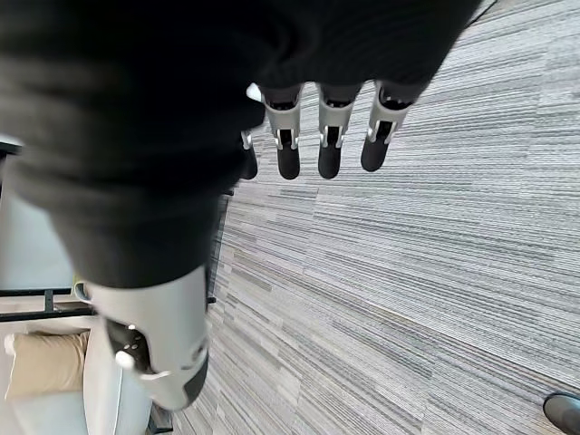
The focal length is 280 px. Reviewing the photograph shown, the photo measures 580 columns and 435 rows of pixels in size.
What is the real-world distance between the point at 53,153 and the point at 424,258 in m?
0.702

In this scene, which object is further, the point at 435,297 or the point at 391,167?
the point at 391,167

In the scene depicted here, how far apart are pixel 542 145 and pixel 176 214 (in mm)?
684

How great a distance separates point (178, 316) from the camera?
6.2cm

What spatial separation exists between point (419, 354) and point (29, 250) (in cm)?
135.5

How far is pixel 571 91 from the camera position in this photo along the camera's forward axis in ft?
1.553

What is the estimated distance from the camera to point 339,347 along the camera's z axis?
2.570 feet

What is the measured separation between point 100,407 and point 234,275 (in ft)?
2.792

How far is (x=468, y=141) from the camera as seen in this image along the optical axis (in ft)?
1.945

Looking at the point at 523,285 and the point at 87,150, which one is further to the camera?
the point at 523,285

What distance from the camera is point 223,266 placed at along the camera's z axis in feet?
4.283

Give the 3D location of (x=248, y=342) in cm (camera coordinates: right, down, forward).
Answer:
(-10.6, 42.4, 109.7)

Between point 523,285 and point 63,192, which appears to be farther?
point 523,285

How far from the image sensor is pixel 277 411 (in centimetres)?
93.5

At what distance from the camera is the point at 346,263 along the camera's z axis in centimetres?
79.6

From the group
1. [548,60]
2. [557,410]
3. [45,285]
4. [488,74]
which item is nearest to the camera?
[557,410]

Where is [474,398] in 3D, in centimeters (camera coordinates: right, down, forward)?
(37.4, 31.3, 53.4)

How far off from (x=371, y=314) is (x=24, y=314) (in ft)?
3.481

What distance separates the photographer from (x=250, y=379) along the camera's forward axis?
1061 millimetres

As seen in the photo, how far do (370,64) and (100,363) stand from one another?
1.594 metres

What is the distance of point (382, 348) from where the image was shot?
0.687 metres

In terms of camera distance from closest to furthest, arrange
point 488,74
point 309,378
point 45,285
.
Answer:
point 488,74
point 309,378
point 45,285

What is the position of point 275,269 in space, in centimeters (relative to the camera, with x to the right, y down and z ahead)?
(-0.5, 13.6, 102.8)
